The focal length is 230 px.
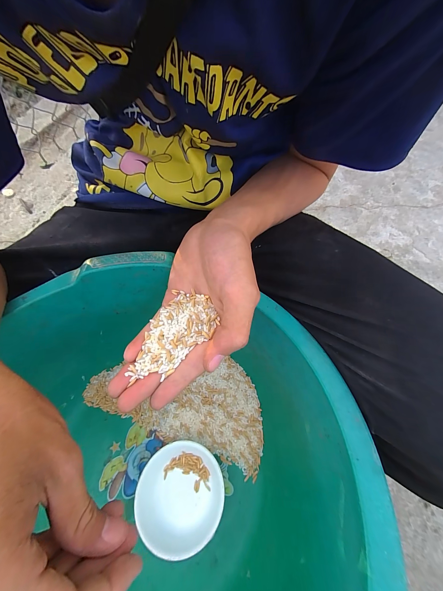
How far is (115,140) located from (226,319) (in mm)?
310

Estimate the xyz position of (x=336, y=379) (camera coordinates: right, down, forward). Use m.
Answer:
(0.087, 0.064, 0.171)

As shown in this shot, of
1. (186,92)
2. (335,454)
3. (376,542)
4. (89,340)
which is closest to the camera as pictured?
(376,542)

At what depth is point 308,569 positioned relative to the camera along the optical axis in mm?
162

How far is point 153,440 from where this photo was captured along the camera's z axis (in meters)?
0.275

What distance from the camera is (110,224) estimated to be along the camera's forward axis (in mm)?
318

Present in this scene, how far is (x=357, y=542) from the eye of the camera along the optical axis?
12.4 centimetres

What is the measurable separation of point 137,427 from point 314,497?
0.207 metres

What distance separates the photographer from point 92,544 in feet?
0.388

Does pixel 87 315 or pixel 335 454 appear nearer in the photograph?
pixel 335 454

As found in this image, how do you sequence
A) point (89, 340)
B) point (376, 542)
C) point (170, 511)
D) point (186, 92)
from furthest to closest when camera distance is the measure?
1. point (89, 340)
2. point (170, 511)
3. point (186, 92)
4. point (376, 542)

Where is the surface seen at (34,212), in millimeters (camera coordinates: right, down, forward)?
(-441, -197, 534)

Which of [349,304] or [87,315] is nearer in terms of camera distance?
[349,304]

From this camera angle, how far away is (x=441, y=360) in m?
0.132

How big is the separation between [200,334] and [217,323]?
1.6cm

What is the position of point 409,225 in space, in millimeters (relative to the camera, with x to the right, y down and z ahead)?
(553, -205, 664)

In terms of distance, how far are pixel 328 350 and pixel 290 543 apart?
0.541 ft

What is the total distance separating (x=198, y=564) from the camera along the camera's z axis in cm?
21.7

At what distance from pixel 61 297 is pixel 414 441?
305mm

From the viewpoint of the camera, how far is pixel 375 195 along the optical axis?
715 mm

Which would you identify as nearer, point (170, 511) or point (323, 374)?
point (323, 374)

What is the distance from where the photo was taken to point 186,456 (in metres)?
0.257

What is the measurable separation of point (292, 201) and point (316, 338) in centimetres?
16.0
